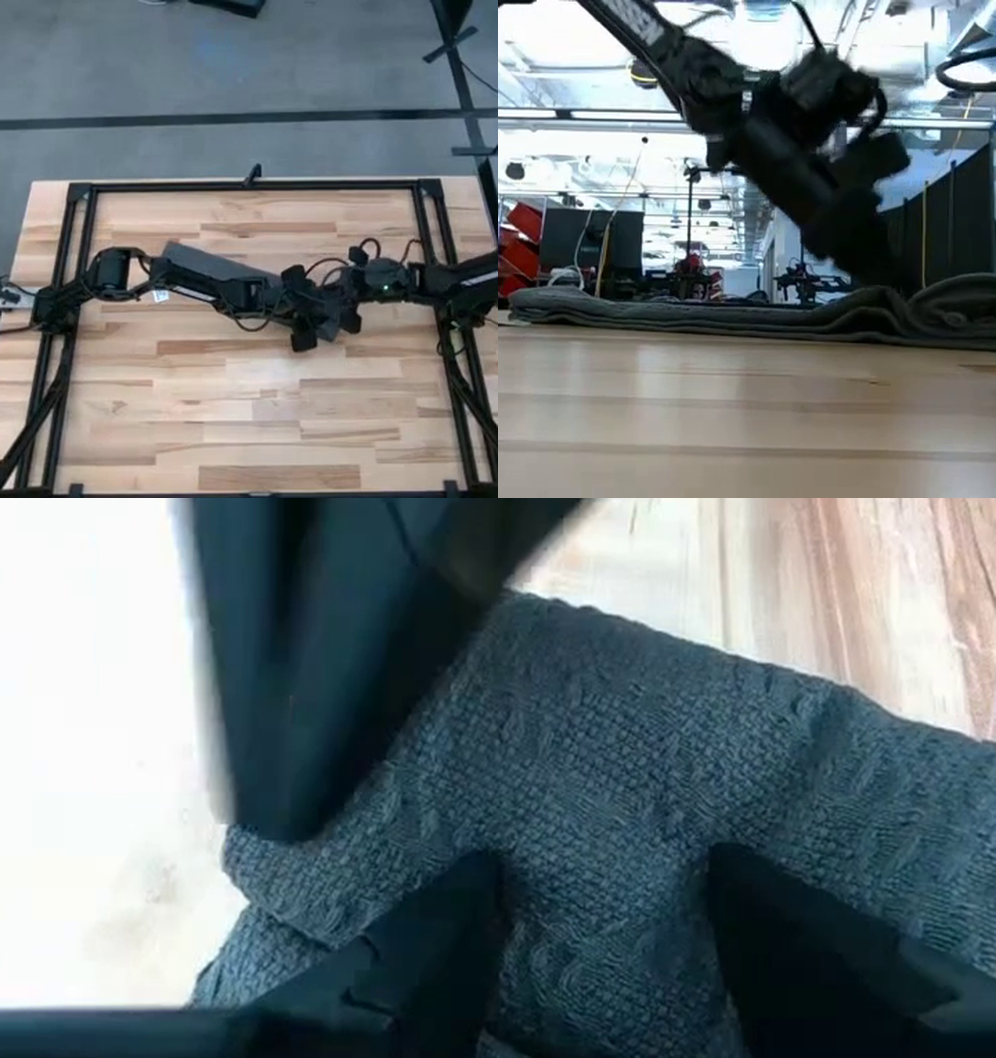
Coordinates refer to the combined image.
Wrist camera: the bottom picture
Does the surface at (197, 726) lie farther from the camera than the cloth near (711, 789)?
Yes.
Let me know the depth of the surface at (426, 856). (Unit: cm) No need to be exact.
10 cm.
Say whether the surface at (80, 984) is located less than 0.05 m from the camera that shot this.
No.
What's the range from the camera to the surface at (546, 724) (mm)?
107 mm.
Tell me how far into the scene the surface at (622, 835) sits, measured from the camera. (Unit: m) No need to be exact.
0.10 m.
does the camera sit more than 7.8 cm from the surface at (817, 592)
Yes.
